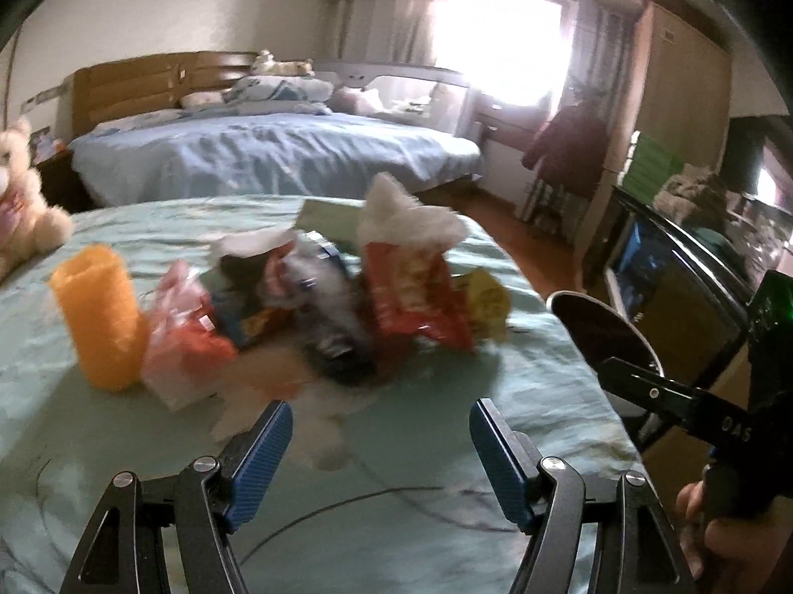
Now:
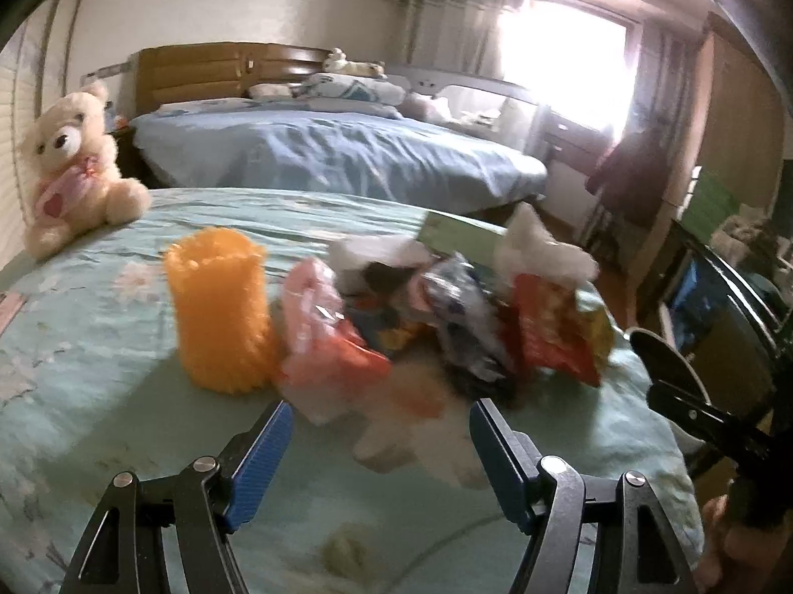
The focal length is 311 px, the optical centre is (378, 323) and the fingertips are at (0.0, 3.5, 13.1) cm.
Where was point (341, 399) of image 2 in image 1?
[190, 386]
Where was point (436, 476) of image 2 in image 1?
[291, 457]
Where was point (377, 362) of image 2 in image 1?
[220, 348]
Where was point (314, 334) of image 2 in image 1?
[167, 328]
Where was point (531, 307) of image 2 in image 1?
[383, 276]
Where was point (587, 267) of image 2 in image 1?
[456, 227]
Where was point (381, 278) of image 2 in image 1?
[238, 269]
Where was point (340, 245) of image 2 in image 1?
[219, 244]
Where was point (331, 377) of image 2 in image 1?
[179, 366]
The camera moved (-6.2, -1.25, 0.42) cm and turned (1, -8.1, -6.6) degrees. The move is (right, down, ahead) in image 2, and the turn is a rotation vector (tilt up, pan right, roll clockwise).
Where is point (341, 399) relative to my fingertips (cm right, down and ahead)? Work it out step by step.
Same point in image 1: (190, 386)
Lens distortion: too large to triangulate
Depth ≈ 14.8 cm
Right of the camera = (x - centre x) · depth / focal length = (341 - 378) · 14.8 / 311 = -1.8 cm
Down from the camera = (y - centre y) · depth / focal length = (399 - 323) · 14.8 / 311 = 3.6 cm
Offset = (right, down, depth) - fingertips = (-1.8, 3.6, 14.8) - (0.0, 3.5, 13.1) = (-1.8, 0.1, 1.7) cm
Would the fingertips close on that exact spot? no
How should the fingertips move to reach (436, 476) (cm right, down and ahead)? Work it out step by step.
Same point in image 1: (291, 457)
Lens distortion: too large to triangulate
Depth ≈ 14.2 cm
Right of the camera ≈ 3.0 cm
Down from the camera ≈ 7.8 cm
Offset = (right, down, depth) - fingertips = (3.0, 7.8, 14.2) - (0.0, 3.5, 13.1) = (3.0, 4.3, 1.1) cm
Would the fingertips close on that exact spot? no
